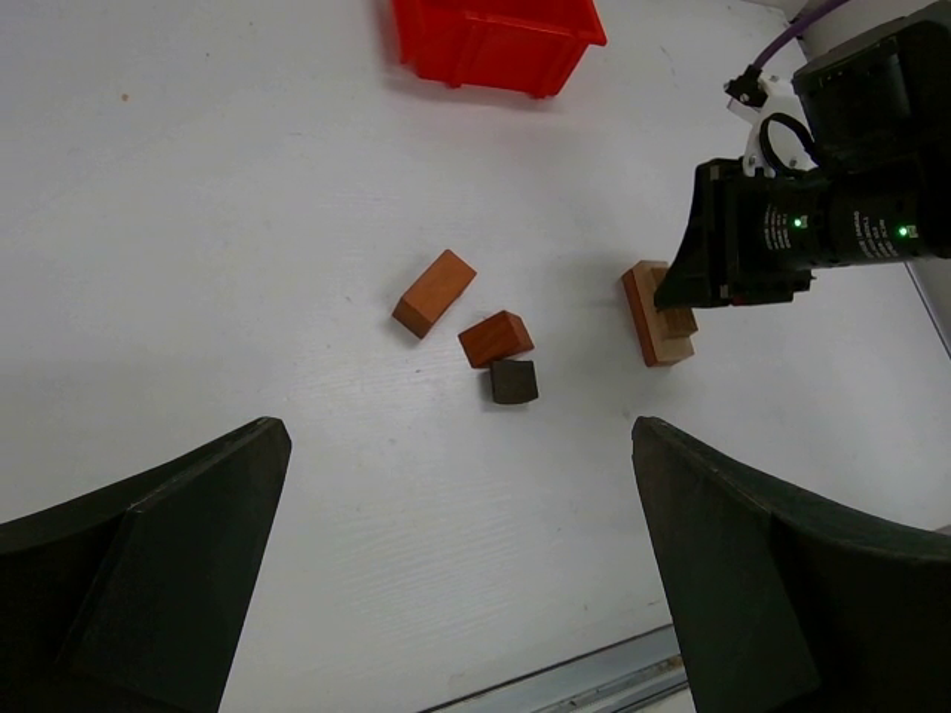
**Does the orange-brown block located at (x=448, y=278) show up to the right of the hand in the frame? Reply YES or NO.**
NO

**Is the gripper horizontally offset to the right of the dark block located at (x=513, y=378)? Reply YES or NO.**
NO

